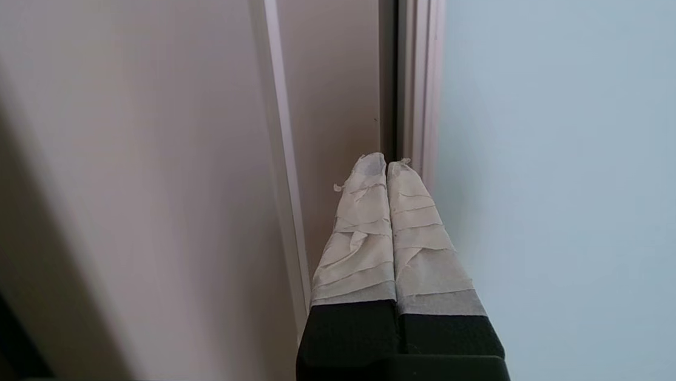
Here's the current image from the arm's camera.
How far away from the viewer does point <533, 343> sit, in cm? 27.9 cm
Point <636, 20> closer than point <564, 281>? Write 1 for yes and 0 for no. 1
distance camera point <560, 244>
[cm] 23.7 cm
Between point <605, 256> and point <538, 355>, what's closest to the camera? Point <605, 256>
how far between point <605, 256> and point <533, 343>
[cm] 8.5 cm
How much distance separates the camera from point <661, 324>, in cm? 25.1 cm
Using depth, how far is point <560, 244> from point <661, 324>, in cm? 9.3 cm
